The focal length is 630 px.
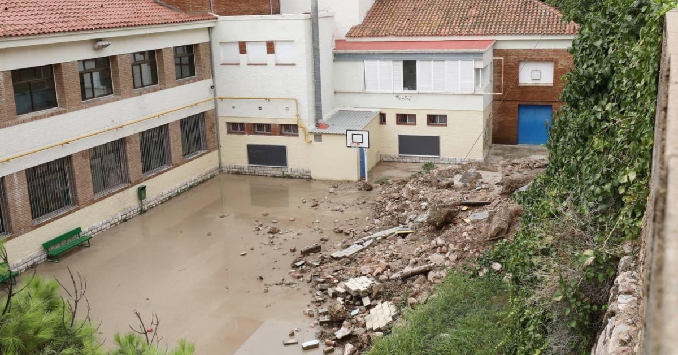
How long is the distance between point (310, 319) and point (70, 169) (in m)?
9.09

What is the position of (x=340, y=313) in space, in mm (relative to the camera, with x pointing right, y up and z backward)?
(28, -2725, -12602)

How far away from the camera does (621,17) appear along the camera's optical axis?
26.9 feet

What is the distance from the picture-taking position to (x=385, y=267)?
1412 cm

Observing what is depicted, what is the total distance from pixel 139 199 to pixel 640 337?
18.2m

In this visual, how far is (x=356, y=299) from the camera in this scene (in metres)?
13.2

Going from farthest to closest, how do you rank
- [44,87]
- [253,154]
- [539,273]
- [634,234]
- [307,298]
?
[253,154], [44,87], [307,298], [539,273], [634,234]

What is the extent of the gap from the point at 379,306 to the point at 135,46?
12527mm

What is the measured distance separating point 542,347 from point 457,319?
299 centimetres

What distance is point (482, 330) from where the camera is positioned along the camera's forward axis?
32.3 ft

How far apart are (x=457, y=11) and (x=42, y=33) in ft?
51.7

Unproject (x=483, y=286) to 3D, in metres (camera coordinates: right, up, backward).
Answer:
(2.57, -1.93, -11.13)

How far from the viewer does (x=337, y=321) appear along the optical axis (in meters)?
12.7

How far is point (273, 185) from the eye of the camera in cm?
2297

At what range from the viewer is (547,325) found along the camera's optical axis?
7.66 m

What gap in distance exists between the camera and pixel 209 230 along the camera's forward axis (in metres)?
18.6

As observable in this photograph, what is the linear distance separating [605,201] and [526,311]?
1.67 meters

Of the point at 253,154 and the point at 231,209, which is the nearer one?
the point at 231,209

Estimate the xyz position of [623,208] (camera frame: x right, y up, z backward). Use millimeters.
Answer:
(3013, -332, -6656)

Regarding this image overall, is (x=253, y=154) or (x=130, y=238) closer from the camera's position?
(x=130, y=238)

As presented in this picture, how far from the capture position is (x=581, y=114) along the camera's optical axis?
901 centimetres

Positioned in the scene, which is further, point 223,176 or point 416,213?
point 223,176

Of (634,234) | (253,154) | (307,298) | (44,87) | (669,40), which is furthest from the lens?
(253,154)
